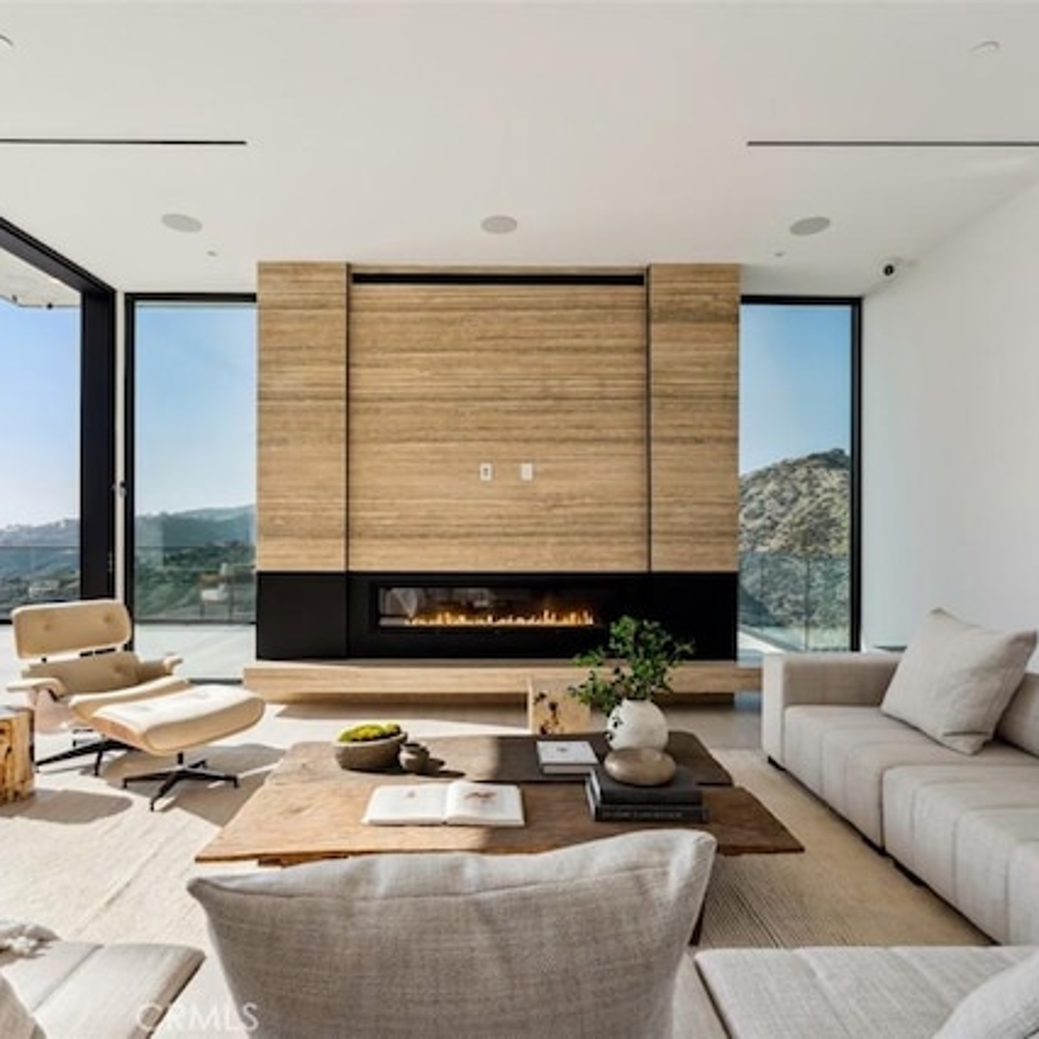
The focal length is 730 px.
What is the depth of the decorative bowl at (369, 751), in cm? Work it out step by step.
Endpoints: (334, 749), (405, 740)
Actual span: about 25.4 cm
Span in the image = sqrt((405 - 334)^2 + (749 - 740)^2) = 72 px
Depth = focal length * actual span / span in the image = 730 * 25.4 / 72 = 257.5 cm
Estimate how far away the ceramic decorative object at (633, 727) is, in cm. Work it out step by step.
Endpoints: (605, 728), (669, 728)
Actual span: about 21.6 cm
Span in the image = 669 - 605 = 64 px
Depth = focal length * actual span / span in the image = 730 * 21.6 / 64 = 246.4 cm
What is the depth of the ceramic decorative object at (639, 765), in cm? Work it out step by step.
Endpoints: (602, 766), (676, 766)
Actual span: about 22.9 cm
Span in the image = 676 - 602 = 74 px
Depth = focal length * actual span / span in the image = 730 * 22.9 / 74 = 225.9 cm
